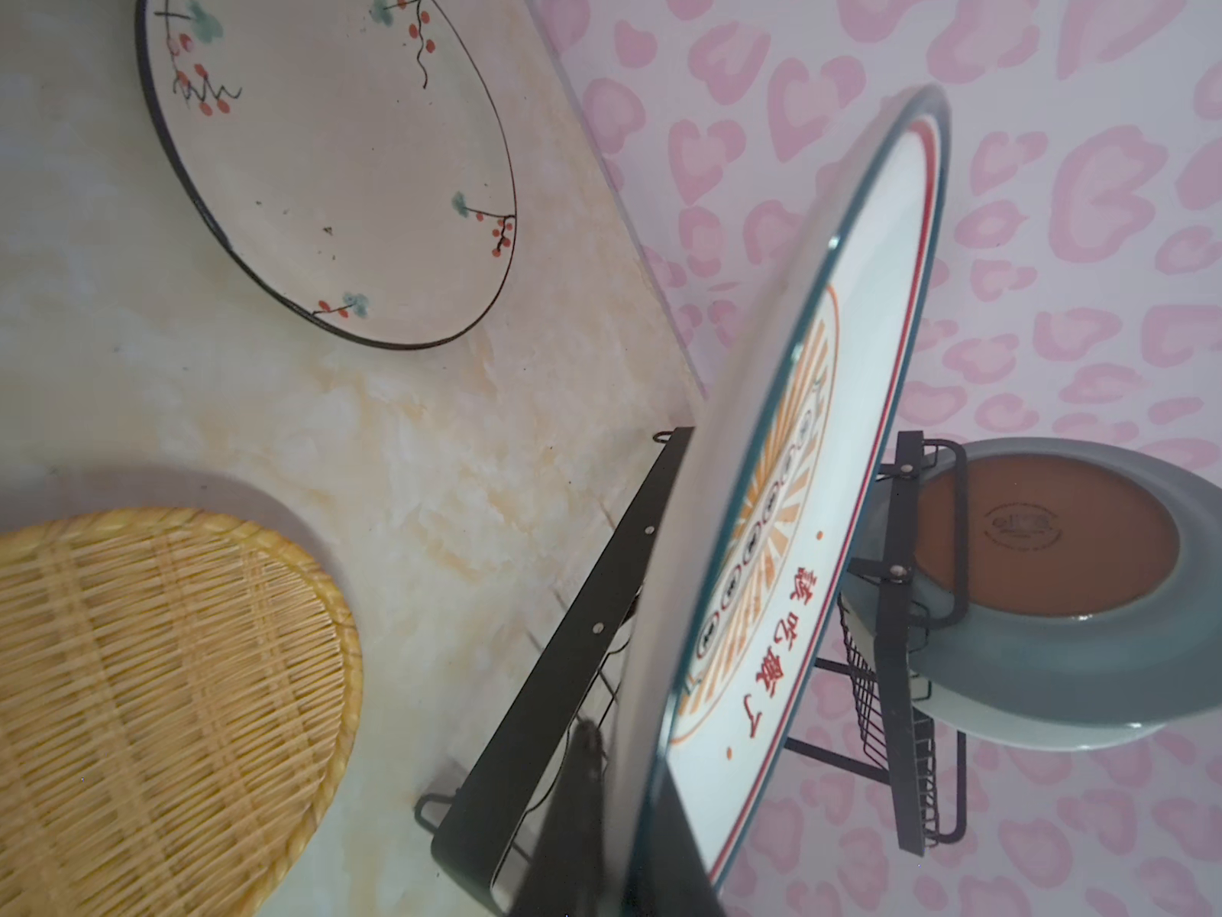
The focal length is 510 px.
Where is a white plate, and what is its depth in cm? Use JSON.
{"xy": [322, 109], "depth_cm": 27.0}
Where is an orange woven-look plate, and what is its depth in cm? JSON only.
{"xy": [129, 654], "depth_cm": 20.2}
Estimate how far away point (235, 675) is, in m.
0.231
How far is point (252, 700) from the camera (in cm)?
23.6
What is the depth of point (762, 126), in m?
0.439
